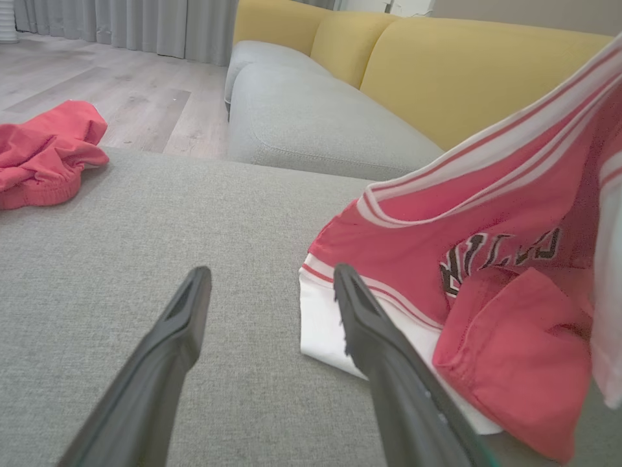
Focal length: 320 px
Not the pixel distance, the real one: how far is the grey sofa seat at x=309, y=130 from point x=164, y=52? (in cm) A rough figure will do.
About 335 centimetres.
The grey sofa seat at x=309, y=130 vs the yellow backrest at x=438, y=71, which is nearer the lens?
The grey sofa seat, it seems.
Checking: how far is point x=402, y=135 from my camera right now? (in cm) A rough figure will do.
I'd say 86 centimetres.
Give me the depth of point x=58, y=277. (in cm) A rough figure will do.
Estimated at 19 centimetres.
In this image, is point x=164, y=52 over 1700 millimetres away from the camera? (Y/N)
Y.
